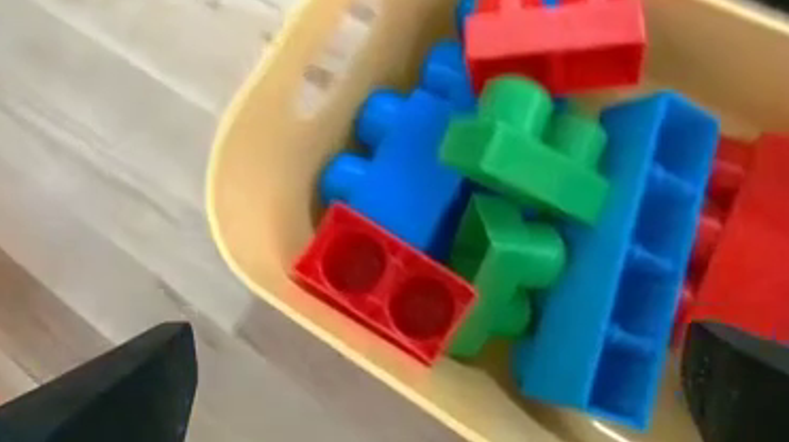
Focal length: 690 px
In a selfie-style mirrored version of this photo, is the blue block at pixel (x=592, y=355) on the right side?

No

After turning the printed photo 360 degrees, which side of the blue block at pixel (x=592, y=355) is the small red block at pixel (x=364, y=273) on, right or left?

Left

